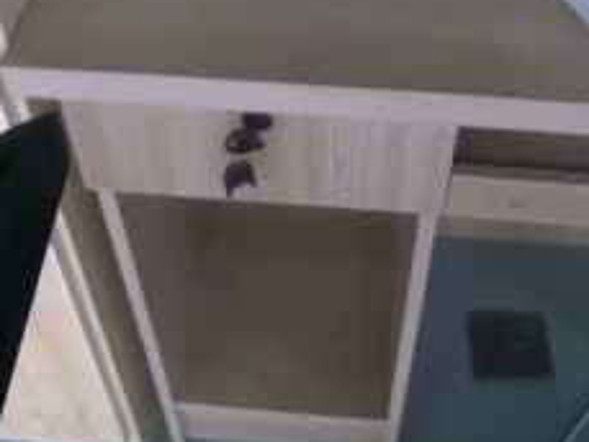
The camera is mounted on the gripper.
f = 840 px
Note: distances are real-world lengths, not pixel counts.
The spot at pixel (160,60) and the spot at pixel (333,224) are 52.8 centimetres apart.
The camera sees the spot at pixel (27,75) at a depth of 50.9 centimetres.
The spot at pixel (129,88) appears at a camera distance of 50.8 centimetres.
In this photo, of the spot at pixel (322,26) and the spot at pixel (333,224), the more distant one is the spot at pixel (333,224).
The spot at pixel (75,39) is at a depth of 51.9 centimetres.
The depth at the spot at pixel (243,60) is 51.0 centimetres.
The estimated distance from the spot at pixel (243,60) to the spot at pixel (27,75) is 13.1 centimetres.
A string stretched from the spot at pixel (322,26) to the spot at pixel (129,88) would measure 12.7 centimetres.
